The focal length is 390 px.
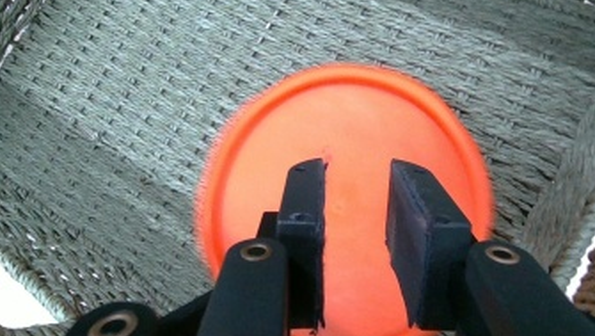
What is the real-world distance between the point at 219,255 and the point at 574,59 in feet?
0.692

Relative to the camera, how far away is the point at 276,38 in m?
0.246

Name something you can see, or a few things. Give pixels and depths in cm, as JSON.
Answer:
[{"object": "disc", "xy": [341, 207], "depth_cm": 19.4}]

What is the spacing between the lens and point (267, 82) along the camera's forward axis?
0.242 m

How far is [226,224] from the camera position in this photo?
0.693 ft

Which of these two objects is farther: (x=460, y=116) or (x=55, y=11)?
(x=55, y=11)

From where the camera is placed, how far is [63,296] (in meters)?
0.180

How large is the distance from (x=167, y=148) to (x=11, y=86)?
0.152m

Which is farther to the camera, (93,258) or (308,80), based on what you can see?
(93,258)

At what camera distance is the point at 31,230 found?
0.744 ft

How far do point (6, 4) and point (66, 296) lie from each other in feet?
0.757

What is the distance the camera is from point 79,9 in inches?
11.87

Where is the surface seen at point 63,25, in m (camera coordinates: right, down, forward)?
(-0.180, -0.109, 0.302)

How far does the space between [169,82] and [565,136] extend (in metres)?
0.238

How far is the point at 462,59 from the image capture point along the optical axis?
20.8cm

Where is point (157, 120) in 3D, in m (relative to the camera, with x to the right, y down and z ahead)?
(-0.093, -0.032, 0.261)

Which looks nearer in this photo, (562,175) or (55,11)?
(562,175)

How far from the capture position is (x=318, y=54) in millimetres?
235
